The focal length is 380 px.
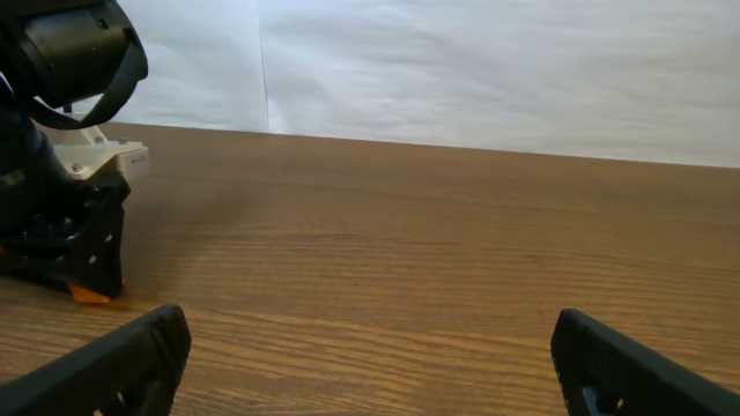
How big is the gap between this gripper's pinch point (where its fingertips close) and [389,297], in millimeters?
245

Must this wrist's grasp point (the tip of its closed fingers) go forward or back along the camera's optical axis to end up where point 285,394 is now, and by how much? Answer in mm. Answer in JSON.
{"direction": "forward", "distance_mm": 159}

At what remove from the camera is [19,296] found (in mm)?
323

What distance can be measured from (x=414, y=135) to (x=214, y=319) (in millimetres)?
431

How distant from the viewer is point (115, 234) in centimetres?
28.6

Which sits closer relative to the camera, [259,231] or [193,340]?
[193,340]

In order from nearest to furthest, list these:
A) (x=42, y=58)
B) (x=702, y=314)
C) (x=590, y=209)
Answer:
1. (x=42, y=58)
2. (x=702, y=314)
3. (x=590, y=209)

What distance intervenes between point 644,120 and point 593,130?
72mm

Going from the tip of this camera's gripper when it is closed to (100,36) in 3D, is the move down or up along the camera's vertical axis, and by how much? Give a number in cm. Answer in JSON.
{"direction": "up", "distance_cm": 13.6}

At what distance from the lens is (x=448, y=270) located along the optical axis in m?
0.373

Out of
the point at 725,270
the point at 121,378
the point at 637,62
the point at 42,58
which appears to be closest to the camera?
the point at 121,378

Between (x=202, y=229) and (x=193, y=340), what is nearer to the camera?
(x=193, y=340)

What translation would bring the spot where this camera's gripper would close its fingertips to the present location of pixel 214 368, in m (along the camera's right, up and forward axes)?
(-0.112, -0.083, 0.173)

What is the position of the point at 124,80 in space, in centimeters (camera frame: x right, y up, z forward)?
(-15.2, 8.2, 23.5)

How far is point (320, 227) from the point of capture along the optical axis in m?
0.427

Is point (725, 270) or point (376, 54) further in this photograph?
point (376, 54)

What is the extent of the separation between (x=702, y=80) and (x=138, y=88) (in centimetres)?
86.5

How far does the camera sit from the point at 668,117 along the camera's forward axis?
22.38 inches

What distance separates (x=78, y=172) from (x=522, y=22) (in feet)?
1.772

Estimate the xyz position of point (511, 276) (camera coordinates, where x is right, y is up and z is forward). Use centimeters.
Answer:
(14.0, -6.3, 37.0)

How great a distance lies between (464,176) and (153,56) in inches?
20.41

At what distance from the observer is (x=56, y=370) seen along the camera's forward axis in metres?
0.067

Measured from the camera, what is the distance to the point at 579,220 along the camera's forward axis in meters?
0.459

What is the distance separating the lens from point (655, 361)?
0.072m

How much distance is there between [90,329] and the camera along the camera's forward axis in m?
0.294

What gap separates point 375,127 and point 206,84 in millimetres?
283

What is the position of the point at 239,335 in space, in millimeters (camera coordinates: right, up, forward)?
(-101, -98, 298)
